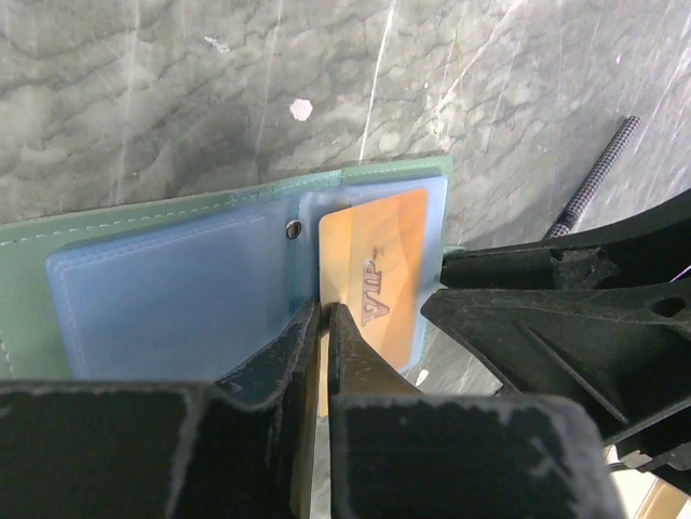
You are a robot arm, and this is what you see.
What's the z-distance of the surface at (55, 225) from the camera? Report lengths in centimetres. That's 9.7 cm.
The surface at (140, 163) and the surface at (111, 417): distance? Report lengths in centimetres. 8.7 cm or so.
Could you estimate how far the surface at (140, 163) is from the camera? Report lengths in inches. Around 4.1 in.
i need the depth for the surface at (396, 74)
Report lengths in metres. Its depth is about 0.145 m.
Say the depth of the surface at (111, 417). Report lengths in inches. 1.3 in, roughly.
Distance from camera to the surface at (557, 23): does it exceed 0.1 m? yes
